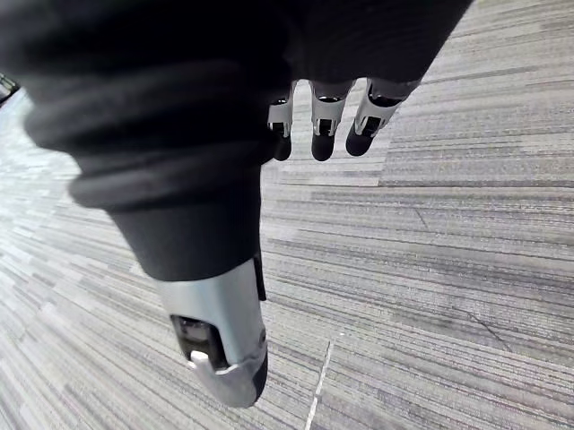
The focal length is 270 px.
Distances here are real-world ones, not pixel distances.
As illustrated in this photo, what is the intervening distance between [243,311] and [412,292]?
42.6cm

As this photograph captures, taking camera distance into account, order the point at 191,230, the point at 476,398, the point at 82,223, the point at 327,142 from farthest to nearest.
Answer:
1. the point at 82,223
2. the point at 476,398
3. the point at 327,142
4. the point at 191,230

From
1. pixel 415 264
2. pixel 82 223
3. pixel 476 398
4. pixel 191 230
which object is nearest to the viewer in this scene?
pixel 191 230

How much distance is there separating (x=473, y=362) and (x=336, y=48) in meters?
0.43

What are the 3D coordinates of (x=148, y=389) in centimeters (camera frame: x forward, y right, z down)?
(55.5, -26.7, 33.5)

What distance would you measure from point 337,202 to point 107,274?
718mm

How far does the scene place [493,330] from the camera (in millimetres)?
353

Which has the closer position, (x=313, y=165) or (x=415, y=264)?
(x=415, y=264)

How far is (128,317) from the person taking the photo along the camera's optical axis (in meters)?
0.69

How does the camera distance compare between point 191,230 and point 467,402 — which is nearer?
point 191,230

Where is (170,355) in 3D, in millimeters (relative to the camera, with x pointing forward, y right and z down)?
(573, -228, 274)

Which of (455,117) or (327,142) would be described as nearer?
(327,142)

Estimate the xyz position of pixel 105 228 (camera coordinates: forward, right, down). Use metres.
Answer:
(0.965, -0.615, 0.013)

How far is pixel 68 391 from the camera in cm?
65.1

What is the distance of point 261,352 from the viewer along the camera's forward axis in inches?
3.18

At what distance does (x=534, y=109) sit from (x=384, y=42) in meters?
0.62

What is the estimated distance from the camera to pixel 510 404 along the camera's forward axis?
0.31 metres

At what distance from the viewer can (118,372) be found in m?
0.61

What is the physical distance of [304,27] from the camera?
6.1 centimetres

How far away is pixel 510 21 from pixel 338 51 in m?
0.87

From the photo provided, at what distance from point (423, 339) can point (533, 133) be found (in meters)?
0.40

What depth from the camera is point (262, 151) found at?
0.07 metres

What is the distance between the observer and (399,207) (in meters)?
0.52
